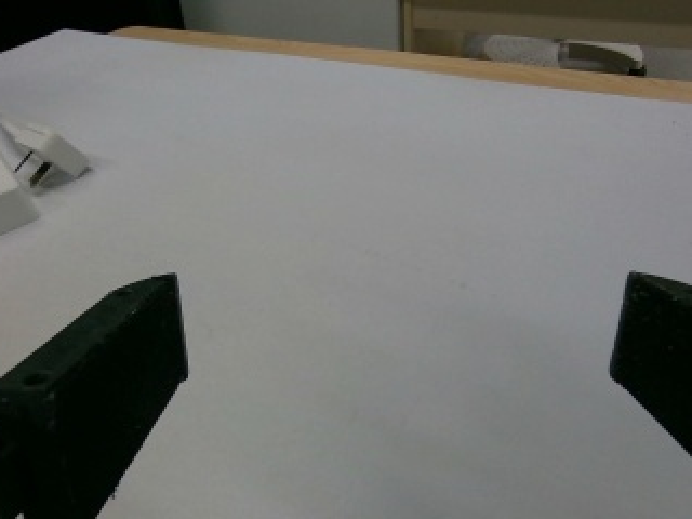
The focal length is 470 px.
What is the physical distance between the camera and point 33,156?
1.034ft

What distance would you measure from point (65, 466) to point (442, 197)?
23.7 centimetres

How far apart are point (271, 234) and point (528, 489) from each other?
6.80 inches

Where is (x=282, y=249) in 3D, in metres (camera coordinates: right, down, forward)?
(-0.034, -0.005, 0.249)

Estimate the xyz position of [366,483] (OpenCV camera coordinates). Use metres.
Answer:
(0.007, 0.075, 0.156)

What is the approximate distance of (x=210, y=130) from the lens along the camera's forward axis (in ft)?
1.191

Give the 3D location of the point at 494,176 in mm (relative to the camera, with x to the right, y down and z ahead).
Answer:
(90, -51, 283)

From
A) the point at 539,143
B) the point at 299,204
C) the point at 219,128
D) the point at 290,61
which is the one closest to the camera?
the point at 299,204

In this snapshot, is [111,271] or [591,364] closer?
[591,364]

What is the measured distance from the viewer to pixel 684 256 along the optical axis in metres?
0.218

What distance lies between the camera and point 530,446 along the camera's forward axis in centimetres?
16.0

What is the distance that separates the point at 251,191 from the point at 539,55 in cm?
161.1

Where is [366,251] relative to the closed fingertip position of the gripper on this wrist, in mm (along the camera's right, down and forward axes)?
(-1, -10, 130)

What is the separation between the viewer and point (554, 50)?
5.284 ft

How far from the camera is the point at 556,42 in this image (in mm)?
1664

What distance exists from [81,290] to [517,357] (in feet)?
0.692

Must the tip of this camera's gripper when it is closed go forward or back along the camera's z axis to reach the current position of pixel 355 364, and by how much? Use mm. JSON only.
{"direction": "forward", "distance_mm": 79}

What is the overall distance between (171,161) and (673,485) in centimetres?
32.5

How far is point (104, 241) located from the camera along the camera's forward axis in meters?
0.269

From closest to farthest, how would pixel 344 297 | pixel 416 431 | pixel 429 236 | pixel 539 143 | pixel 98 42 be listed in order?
1. pixel 416 431
2. pixel 344 297
3. pixel 429 236
4. pixel 539 143
5. pixel 98 42

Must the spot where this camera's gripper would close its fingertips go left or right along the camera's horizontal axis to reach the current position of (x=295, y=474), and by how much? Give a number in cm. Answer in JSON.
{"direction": "left", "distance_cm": 2.9}

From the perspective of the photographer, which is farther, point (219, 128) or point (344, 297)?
point (219, 128)

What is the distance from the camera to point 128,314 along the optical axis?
0.077 m

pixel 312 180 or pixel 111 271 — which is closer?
pixel 111 271

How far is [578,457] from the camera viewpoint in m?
0.155

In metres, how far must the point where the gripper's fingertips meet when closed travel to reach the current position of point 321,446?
0.084

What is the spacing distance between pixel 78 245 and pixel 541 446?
0.255m
